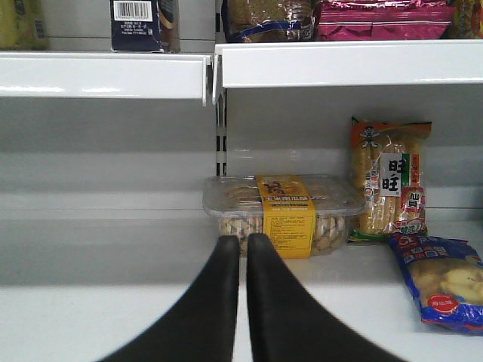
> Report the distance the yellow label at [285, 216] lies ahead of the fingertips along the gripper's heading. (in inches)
Approx. 14.1 in.
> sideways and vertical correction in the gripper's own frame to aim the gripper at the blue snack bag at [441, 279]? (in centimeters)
Go 24.5 cm right and 21.7 cm down.
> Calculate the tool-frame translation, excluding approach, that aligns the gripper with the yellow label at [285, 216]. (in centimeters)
It's 6.6 cm right and 17.6 cm down in the gripper's frame.
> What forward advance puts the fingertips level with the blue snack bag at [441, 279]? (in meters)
0.273 m ahead.
